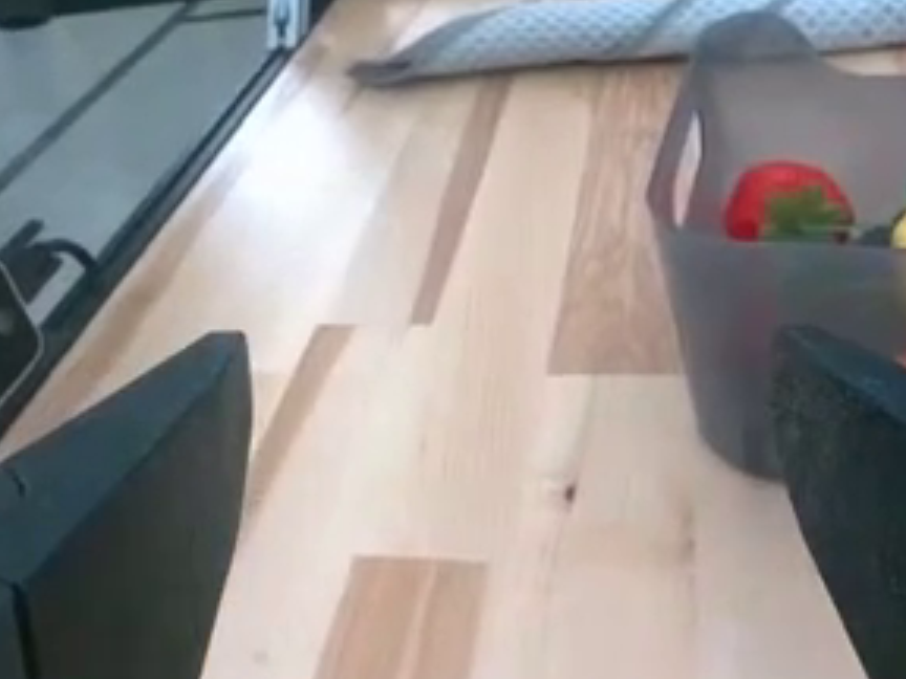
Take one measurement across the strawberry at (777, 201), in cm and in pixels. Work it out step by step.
True size: about 3.5 cm
Edge pixels: (731, 201), (847, 201)
Size in pixels = 847 - 731 = 116 px
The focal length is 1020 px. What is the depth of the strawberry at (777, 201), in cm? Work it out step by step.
Distance = focal length * true size / size in pixels = 1020 * 3.5 / 116 = 30.8 cm
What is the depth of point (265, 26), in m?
0.646
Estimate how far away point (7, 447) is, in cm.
34.4
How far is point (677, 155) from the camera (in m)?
0.286
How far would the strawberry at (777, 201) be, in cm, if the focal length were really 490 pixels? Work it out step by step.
Distance = focal length * true size / size in pixels = 490 * 3.5 / 116 = 14.8 cm
